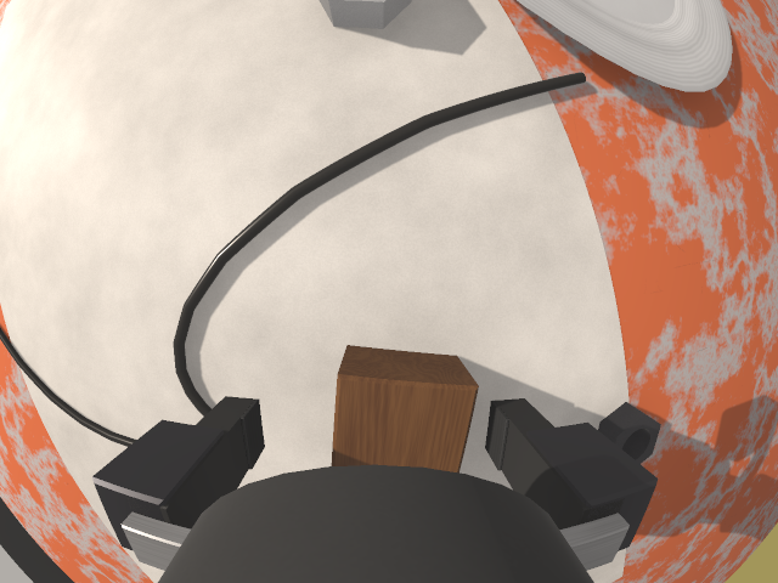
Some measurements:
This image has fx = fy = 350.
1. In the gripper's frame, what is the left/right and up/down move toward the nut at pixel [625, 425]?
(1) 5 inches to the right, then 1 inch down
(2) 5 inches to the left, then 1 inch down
(1) 5 inches to the right, then 1 inch down
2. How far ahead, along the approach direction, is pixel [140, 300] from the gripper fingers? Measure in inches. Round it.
1 inch
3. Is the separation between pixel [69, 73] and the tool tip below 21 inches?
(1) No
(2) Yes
(2) Yes
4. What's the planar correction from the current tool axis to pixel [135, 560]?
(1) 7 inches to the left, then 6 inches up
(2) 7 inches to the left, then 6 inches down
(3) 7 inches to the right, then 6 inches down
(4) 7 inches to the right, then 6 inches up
(2) 7 inches to the left, then 6 inches down
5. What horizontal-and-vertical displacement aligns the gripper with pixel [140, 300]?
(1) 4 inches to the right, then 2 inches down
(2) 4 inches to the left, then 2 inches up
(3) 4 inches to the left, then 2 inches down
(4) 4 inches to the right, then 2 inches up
(2) 4 inches to the left, then 2 inches up
